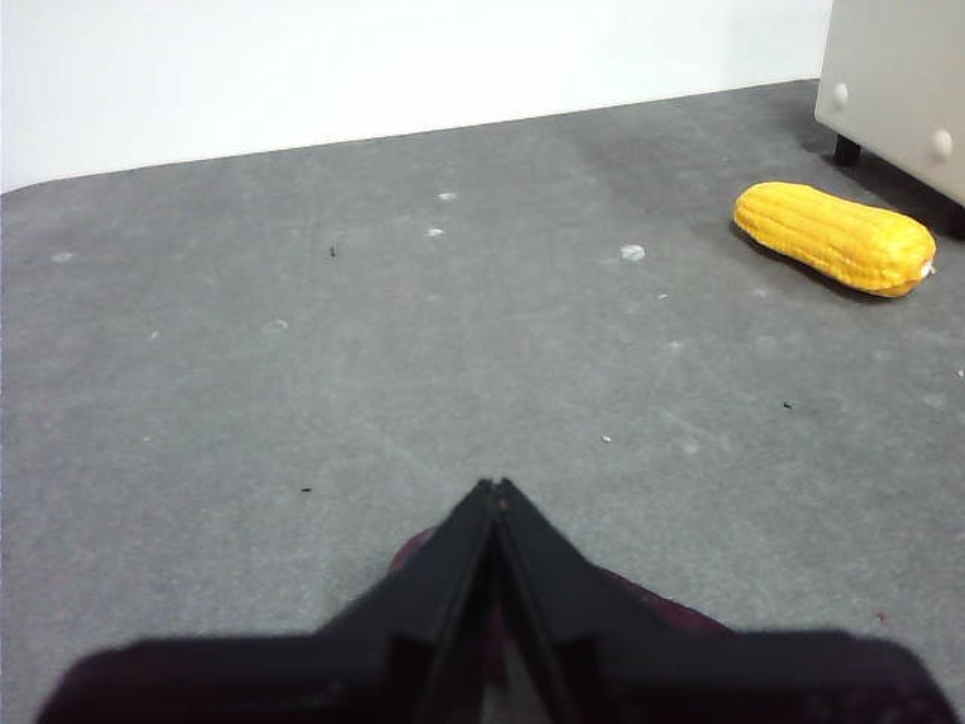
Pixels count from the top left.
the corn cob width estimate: 4.5 centimeters
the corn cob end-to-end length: 12.7 centimeters
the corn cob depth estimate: 38.1 centimeters
